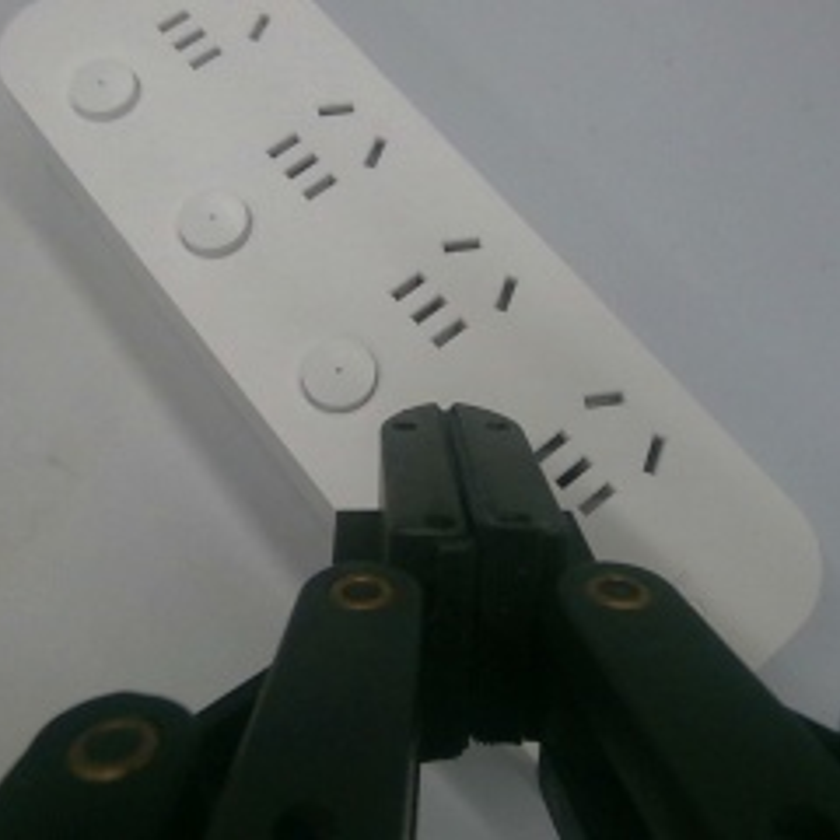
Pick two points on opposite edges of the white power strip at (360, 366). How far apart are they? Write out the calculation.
True size: about 6.9 cm
Edges: (275, 447), (519, 217)
Size in pixels = sqrt((519 - 275)^2 + (447 - 217)^2) = 335 px
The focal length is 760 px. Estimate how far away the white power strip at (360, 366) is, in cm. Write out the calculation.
Depth = focal length * true size / size in pixels = 760 * 6.9 / 335 = 15.7 cm
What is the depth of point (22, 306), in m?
0.185
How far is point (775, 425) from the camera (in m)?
0.178
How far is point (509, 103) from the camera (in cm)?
20.3
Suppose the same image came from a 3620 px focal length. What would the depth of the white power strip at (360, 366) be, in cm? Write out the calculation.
Depth = focal length * true size / size in pixels = 3620 * 6.9 / 335 = 74.6 cm
